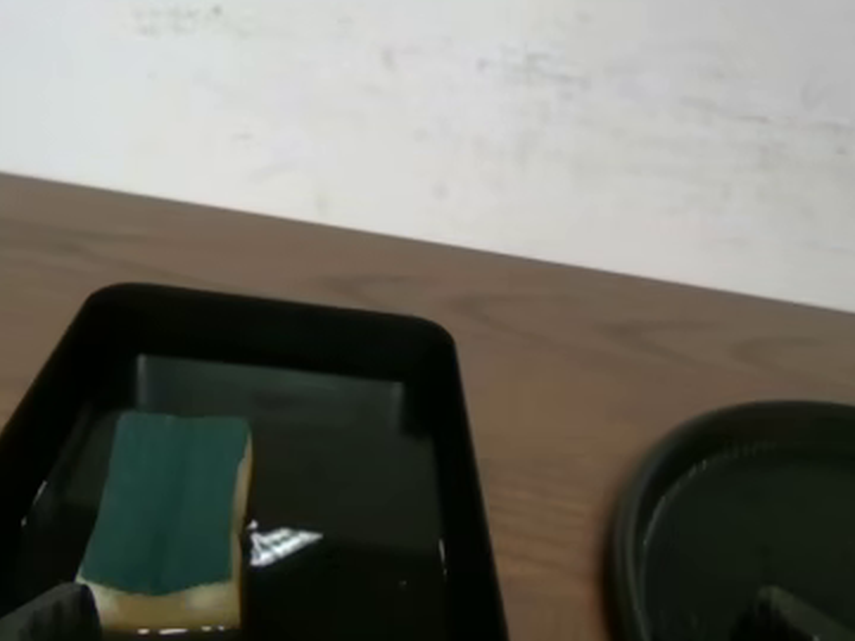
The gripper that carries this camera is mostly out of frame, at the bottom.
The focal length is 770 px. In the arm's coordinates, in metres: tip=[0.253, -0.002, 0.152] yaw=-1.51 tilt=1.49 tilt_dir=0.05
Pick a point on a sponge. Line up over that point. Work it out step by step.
Sponge: at (162, 566)
Going straight down, the gripper lands: below the image
Error right in the image ≈ -0.067 m
Error up in the image ≈ 0.132 m
Image right, in the arm's axes = (cos(yaw), sin(yaw)) = (cos(-1.51), sin(-1.51)) = (0.061, -0.998)
Image up, in the arm's axes = (-sin(yaw), cos(yaw)) = (0.998, 0.061)
Move = error right × image right + error up × image up = -0.067 × (0.061, -0.998) + 0.132 × (0.998, 0.061) = (0.128, 0.075) m
Target = tip + move = (0.253, -0.002) + (0.128, 0.075) = (0.381, 0.073) m
Distance to move = √(0.128² + 0.075²) = 0.148 m
Lined up already (within 0.02 m)? 0.148 ≥ 0.02, so no
